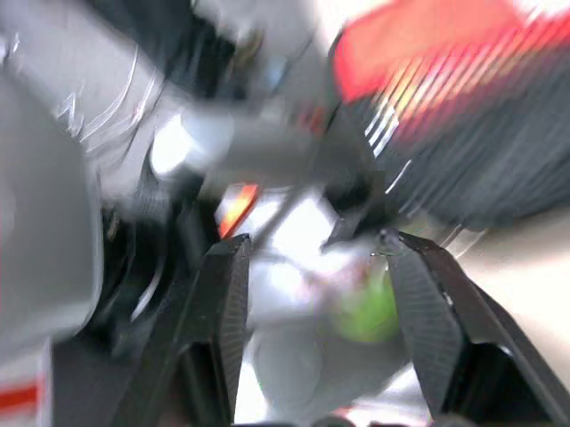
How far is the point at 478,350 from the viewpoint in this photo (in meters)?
0.06

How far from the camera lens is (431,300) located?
72 mm

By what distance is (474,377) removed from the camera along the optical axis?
0.06 metres

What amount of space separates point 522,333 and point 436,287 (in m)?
0.02

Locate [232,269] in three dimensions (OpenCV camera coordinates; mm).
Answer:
(-10, 12, 77)

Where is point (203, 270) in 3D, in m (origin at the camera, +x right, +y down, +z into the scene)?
(-0.017, 0.013, 0.077)

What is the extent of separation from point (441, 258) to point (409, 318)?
0.058ft

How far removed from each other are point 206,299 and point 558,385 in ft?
0.21

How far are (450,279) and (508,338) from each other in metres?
0.01

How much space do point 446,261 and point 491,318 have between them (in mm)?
16

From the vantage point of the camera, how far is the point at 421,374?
8.0 centimetres

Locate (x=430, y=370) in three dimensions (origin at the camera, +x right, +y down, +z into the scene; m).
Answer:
(0.032, 0.034, 0.074)

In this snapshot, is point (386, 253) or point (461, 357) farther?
point (386, 253)

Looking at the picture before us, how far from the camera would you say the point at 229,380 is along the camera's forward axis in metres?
0.07

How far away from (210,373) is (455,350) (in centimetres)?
4.5

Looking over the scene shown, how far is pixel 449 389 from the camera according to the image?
2.69 inches

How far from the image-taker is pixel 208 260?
8.1cm

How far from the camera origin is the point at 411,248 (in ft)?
0.28

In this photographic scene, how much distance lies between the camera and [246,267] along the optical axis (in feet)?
0.32
